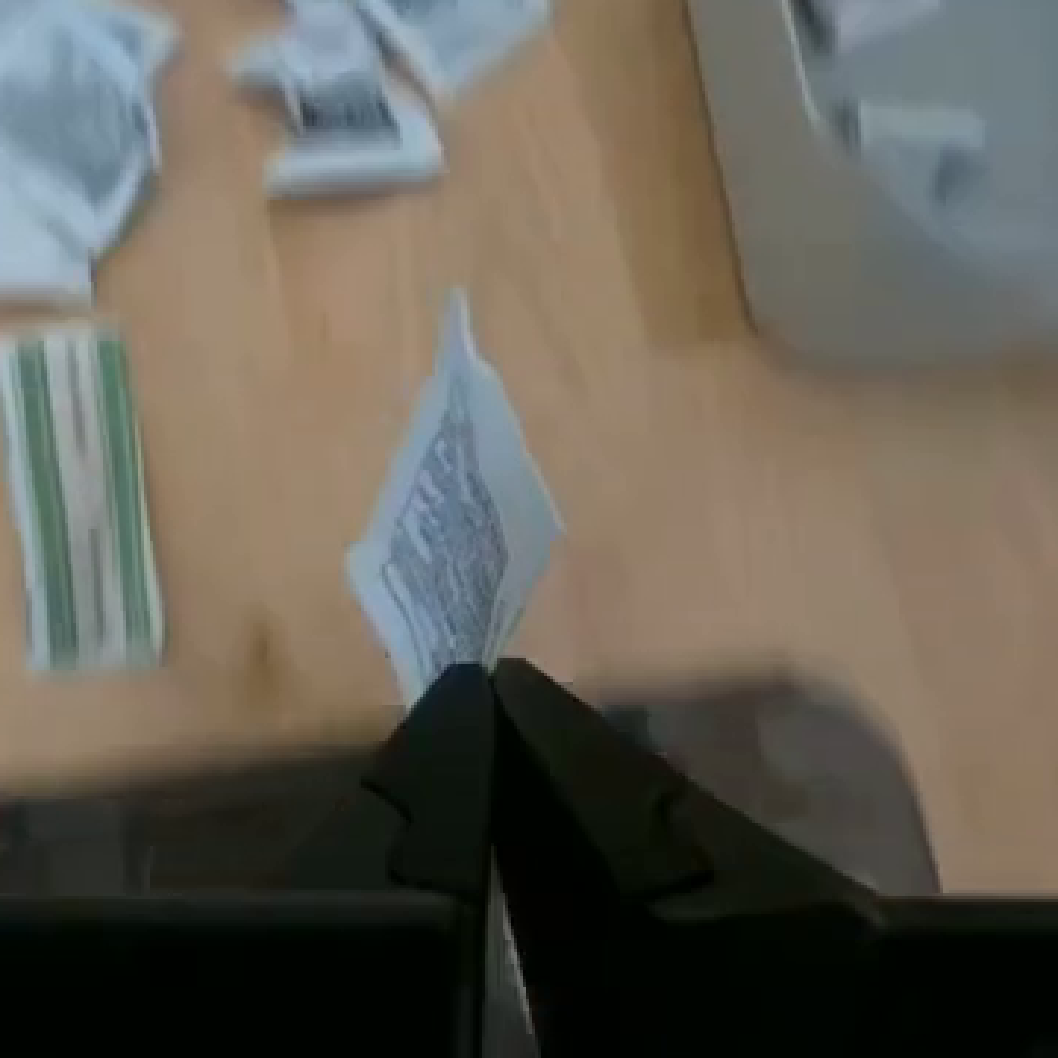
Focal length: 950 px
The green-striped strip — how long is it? 3.6 inches
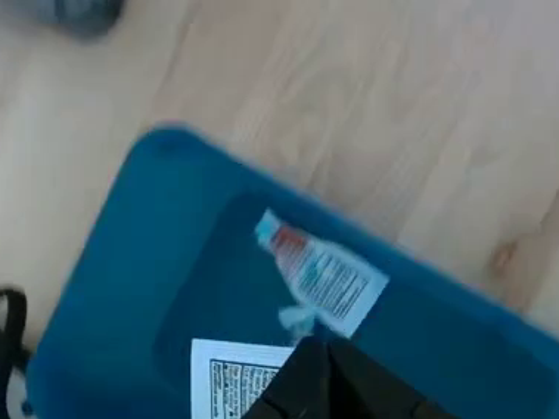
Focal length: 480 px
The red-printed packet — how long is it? 2.5 inches
